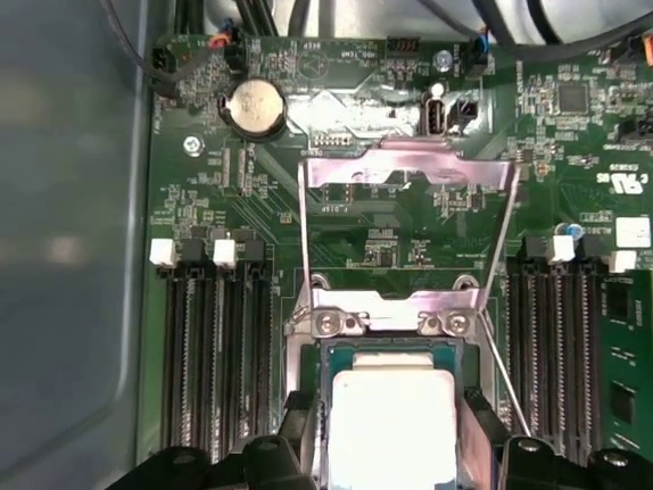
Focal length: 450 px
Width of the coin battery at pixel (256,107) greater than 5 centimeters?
No
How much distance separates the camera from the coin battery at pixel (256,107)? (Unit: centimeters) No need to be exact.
17
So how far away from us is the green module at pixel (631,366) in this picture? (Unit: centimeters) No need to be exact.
15
